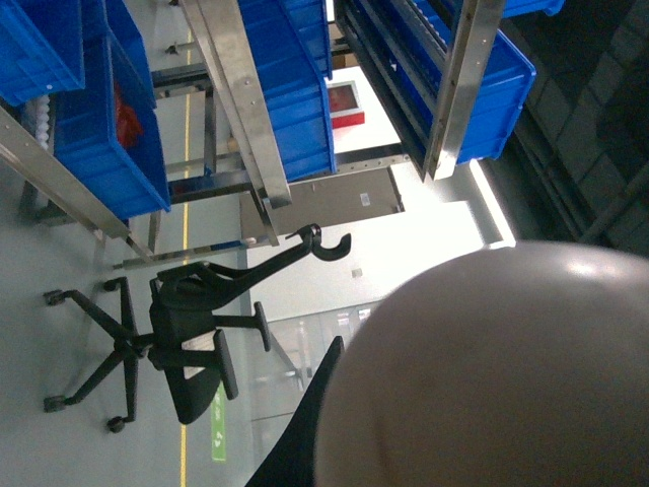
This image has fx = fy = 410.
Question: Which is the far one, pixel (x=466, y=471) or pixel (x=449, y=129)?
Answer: Pixel (x=449, y=129).

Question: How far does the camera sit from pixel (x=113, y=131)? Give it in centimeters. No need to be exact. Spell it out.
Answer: One hundred four centimetres.

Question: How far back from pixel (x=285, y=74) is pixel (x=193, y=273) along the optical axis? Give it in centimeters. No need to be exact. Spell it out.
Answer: Fifty-seven centimetres.

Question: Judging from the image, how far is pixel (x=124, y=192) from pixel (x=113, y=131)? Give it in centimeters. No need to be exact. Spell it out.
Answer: Twenty-one centimetres.

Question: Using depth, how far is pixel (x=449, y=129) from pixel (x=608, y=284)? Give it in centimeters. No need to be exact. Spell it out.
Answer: One hundred seven centimetres.

